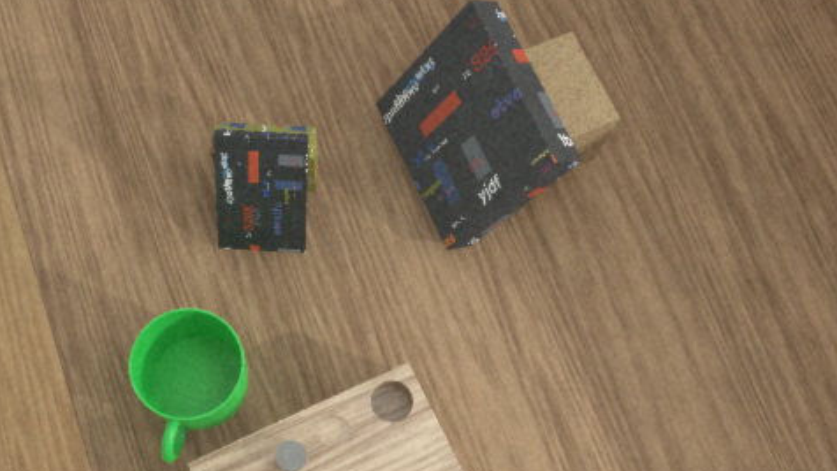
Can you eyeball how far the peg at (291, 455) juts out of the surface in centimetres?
1.4 centimetres.

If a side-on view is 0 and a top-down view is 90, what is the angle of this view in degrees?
69 deg.

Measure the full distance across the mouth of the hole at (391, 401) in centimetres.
3.8 centimetres.

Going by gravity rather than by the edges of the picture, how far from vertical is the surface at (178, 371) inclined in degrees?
90 deg.

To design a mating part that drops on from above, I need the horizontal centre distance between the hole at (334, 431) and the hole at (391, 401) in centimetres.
5.8 centimetres.

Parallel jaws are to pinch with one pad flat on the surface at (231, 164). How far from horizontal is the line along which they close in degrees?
37 deg.

